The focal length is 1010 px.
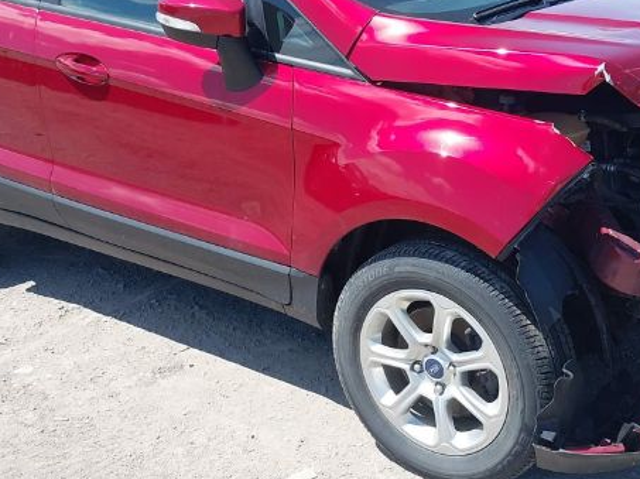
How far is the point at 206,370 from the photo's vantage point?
13.5 ft

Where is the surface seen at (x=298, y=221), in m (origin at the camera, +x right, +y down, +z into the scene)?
(-0.07, -0.06, 3.35)

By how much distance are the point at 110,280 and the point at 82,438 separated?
1.43 meters

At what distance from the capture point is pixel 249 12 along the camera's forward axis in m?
3.40

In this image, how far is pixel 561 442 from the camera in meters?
2.96

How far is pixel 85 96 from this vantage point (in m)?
3.87

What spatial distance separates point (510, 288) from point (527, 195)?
31cm

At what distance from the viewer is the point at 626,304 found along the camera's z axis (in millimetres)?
3010

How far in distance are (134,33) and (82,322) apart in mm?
1481

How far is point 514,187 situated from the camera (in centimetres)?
278

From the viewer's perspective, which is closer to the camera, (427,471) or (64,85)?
(427,471)

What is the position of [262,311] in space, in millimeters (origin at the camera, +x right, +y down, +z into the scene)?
(-256, 317, 4569)

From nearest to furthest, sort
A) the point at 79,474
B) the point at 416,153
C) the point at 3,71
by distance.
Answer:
the point at 416,153 → the point at 79,474 → the point at 3,71

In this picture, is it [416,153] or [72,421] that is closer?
[416,153]

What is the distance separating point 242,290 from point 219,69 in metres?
0.80

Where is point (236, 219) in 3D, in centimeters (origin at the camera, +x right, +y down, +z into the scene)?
(-29, -7, 356)

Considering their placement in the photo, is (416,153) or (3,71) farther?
(3,71)

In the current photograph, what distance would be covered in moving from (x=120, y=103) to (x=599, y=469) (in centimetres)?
210

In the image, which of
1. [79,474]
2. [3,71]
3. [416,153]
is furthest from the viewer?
[3,71]

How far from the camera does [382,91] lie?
10.2ft

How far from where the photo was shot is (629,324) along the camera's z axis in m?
3.04

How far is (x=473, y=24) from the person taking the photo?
10.6 ft

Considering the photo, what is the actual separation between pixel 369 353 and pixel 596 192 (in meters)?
0.89
